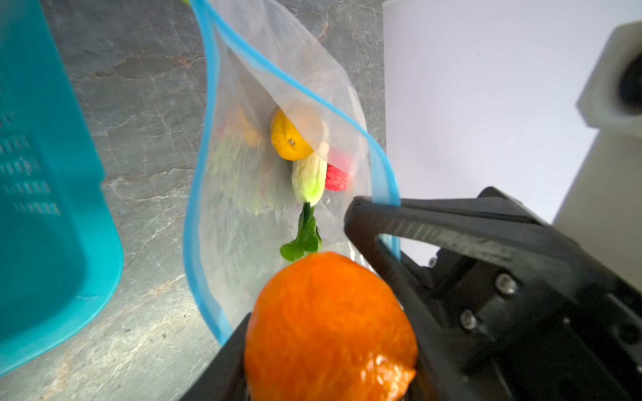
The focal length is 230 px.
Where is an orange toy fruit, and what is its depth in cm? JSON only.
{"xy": [331, 343], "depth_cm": 6.0}
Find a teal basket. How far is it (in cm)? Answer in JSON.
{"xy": [61, 249], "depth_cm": 11.5}
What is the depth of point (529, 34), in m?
0.429
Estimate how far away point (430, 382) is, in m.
0.065
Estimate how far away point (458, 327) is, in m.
0.095
